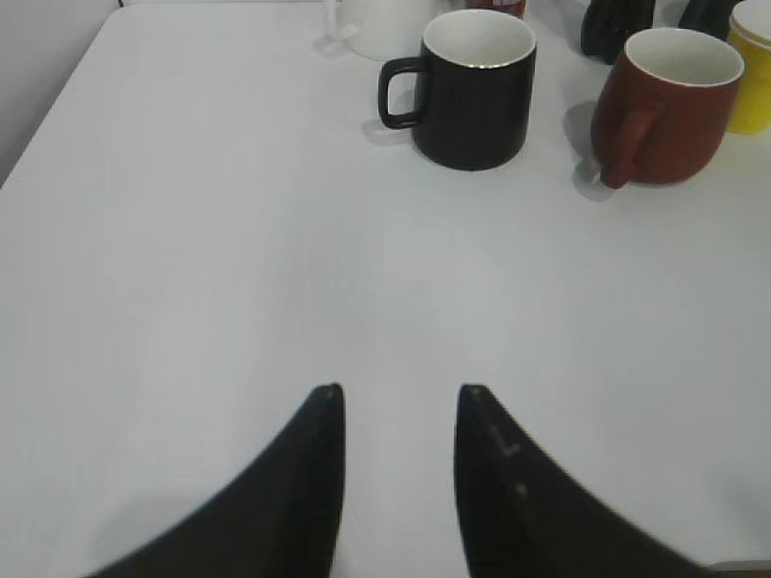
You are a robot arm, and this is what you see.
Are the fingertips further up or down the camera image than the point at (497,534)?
Up.
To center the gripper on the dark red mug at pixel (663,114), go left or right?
Right.
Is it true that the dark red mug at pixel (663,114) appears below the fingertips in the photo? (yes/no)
No.
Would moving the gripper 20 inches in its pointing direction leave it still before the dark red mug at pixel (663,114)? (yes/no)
No.
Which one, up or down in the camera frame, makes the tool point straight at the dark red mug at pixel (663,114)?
Up.
